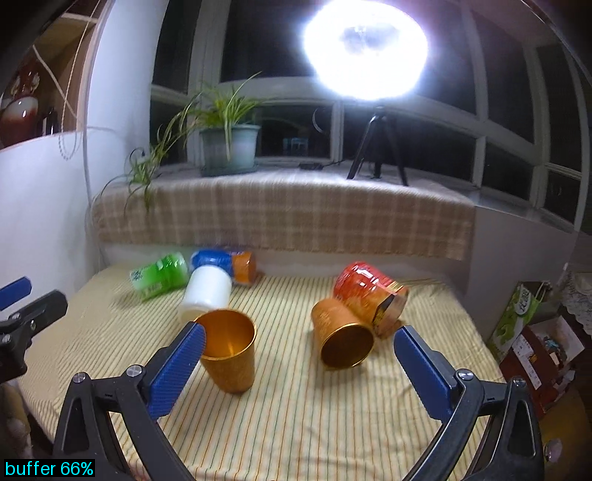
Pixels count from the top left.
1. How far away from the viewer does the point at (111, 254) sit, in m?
0.476 metres
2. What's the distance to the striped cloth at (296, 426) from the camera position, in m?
0.192 metres
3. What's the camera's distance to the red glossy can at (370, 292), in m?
0.301 metres
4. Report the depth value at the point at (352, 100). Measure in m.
0.894 metres
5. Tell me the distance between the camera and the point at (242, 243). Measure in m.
0.439 metres
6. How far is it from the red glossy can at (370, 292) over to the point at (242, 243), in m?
0.262 metres
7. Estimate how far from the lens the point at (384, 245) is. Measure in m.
0.421 metres
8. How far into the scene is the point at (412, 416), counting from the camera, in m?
0.188 metres
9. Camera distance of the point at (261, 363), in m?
0.271 metres
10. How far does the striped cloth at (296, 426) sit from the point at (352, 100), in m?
1.205 metres
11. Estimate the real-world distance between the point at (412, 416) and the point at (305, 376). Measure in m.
0.142 metres
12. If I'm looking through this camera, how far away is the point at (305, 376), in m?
0.254 metres
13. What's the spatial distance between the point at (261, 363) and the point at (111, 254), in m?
0.532 metres
